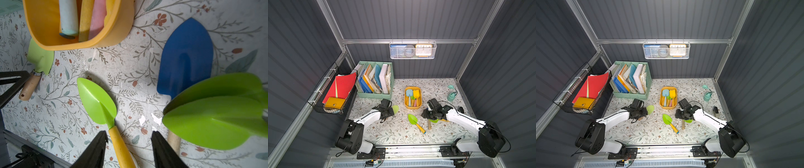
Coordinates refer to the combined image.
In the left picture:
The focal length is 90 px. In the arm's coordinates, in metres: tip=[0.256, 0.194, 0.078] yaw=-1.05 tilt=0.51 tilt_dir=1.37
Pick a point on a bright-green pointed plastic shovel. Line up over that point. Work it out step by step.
Bright-green pointed plastic shovel: pixel (98, 102)
Spot straight below the gripper: (146, 108)
Offset right in the picture ≈ -0.098 m
Offset up in the picture ≈ 0.000 m
Picture right, in the arm's axes = (cos(yaw), sin(yaw)) = (cos(-1.05), sin(-1.05)) = (0.498, -0.867)
Picture up, in the arm's axes = (-sin(yaw), cos(yaw)) = (0.867, 0.498)
Move = offset right × picture right + offset up × picture up = -0.098 × (0.498, -0.867) + 0.000 × (0.867, 0.498) = (-0.049, 0.085) m
Goal = tip + move = (0.256, 0.194) + (-0.049, 0.085) = (0.207, 0.279) m
Length of the move = √((-0.049)² + 0.085²) = 0.098 m
Lined up already (within 0.02 m)? 0.098 ≥ 0.02, so no
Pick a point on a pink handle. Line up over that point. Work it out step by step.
Pink handle: pixel (97, 19)
Spot straight below the gripper: (146, 108)
Offset right in the picture ≈ -0.071 m
Offset up in the picture ≈ 0.131 m
Picture right, in the arm's axes = (cos(yaw), sin(yaw)) = (cos(-1.05), sin(-1.05)) = (0.498, -0.867)
Picture up, in the arm's axes = (-sin(yaw), cos(yaw)) = (0.867, 0.498)
Move = offset right × picture right + offset up × picture up = -0.071 × (0.498, -0.867) + 0.131 × (0.867, 0.498) = (0.078, 0.127) m
Goal = tip + move = (0.256, 0.194) + (0.078, 0.127) = (0.334, 0.321) m
Length of the move = √(0.078² + 0.127²) = 0.149 m
Lined up already (within 0.02 m)? 0.149 ≥ 0.02, so no
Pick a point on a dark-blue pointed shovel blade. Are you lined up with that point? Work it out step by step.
Dark-blue pointed shovel blade: pixel (185, 58)
Spot straight below the gripper: (146, 108)
Offset right in the picture ≈ 0.052 m
Offset up in the picture ≈ 0.076 m
Picture right, in the arm's axes = (cos(yaw), sin(yaw)) = (cos(-1.05), sin(-1.05)) = (0.498, -0.867)
Picture up, in the arm's axes = (-sin(yaw), cos(yaw)) = (0.867, 0.498)
Move = offset right × picture right + offset up × picture up = 0.052 × (0.498, -0.867) + 0.076 × (0.867, 0.498) = (0.092, -0.007) m
Goal = tip + move = (0.256, 0.194) + (0.092, -0.007) = (0.348, 0.187) m
Length of the move = √(0.092² + (-0.007)²) = 0.092 m
Lined up (within 0.02 m)? 0.092 ≥ 0.02, so no
